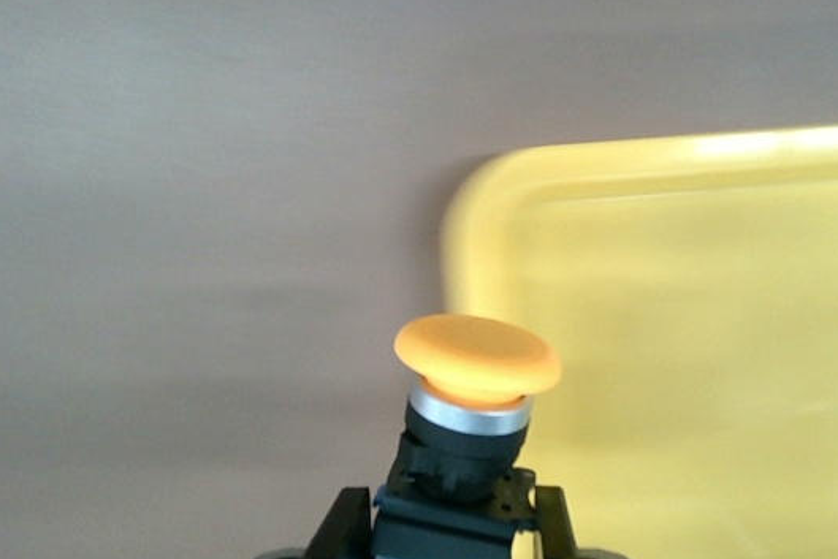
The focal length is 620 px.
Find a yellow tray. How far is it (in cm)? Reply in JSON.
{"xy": [767, 304], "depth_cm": 28.0}
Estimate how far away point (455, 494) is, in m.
0.140
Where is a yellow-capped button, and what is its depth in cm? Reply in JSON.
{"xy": [476, 360], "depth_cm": 13.7}
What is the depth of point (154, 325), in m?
0.259
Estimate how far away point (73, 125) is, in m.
0.237
